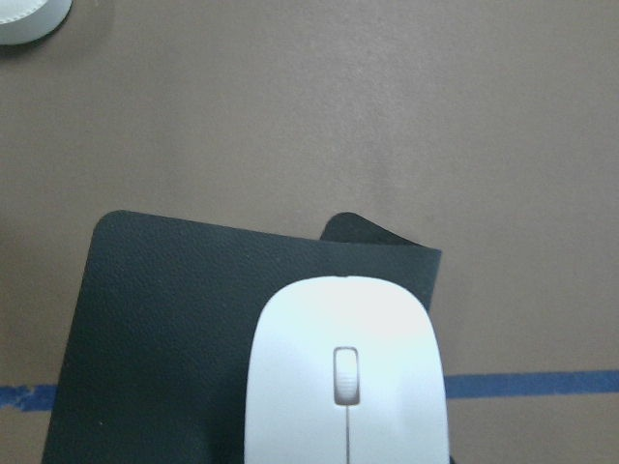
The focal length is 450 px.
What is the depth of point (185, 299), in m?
0.18
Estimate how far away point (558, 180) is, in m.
0.21
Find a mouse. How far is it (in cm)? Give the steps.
Position in the image: (346, 384)
Endpoints: (249, 369), (441, 369)
Apparent size = 441 - 249 = 192 px
True size ≈ 5.5 cm
Depth = focal length × true size / apparent size = 450 × 5.5 / 192 = 12.9 cm
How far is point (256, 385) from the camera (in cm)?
12.9
